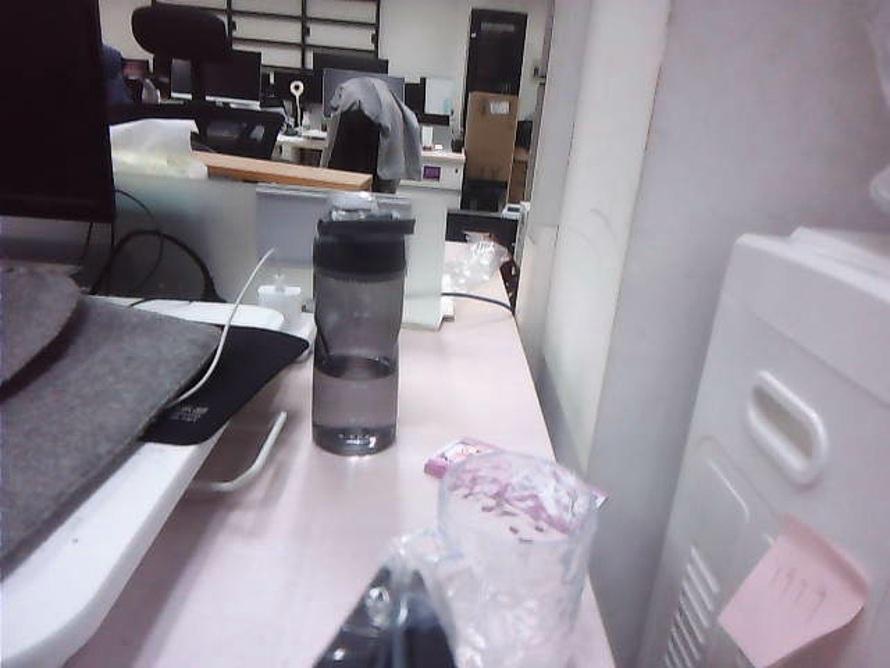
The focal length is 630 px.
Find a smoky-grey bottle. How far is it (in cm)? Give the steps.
Position in the image: (358, 334)
Edges: (344, 454), (367, 194)
Span in pixels = sqrt((367 - 344)**2 + (454 - 194)**2) = 261 px
True span ~ 21.0 cm
Distance = focal length * true span / span in pixels = 630 * 21.0 / 261 = 50.7 cm
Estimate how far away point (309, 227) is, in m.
0.743
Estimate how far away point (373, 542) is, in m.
0.423
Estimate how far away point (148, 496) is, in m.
0.354
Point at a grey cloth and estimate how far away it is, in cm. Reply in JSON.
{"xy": [84, 390], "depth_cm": 41.1}
